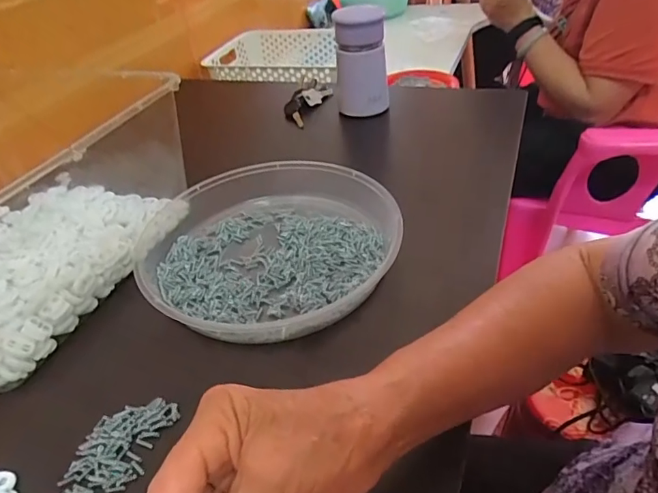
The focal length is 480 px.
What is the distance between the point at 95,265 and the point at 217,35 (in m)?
1.425

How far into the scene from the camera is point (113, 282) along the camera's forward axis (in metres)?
0.447

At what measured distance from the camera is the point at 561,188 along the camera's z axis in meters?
0.939

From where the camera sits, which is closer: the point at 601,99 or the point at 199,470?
the point at 199,470

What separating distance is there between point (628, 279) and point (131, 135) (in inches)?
26.19

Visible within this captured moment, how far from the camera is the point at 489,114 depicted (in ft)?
2.392

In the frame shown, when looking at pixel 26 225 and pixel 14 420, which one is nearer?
pixel 14 420

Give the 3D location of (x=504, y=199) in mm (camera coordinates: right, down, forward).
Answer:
(315, -84, 871)

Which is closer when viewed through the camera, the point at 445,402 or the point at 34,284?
the point at 445,402

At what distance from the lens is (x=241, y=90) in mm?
897

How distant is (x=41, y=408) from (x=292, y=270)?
0.220m

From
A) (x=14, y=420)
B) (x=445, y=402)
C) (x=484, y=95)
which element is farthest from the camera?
(x=484, y=95)

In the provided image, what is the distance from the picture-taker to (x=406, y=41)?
1298 mm

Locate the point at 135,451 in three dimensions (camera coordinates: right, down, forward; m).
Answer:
(-0.128, 0.136, 0.321)

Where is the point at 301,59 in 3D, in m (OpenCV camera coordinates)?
(-0.065, -0.432, 1.120)

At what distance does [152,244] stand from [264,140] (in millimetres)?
505

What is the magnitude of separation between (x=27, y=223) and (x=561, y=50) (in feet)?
3.251

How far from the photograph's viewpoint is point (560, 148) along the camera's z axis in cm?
108.3

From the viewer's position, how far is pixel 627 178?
3.091 ft

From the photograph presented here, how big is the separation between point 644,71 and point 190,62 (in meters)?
0.838

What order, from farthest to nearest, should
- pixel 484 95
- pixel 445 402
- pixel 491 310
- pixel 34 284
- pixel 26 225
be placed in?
pixel 484 95 → pixel 26 225 → pixel 34 284 → pixel 491 310 → pixel 445 402

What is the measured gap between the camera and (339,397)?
217 mm

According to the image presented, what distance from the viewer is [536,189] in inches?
44.54
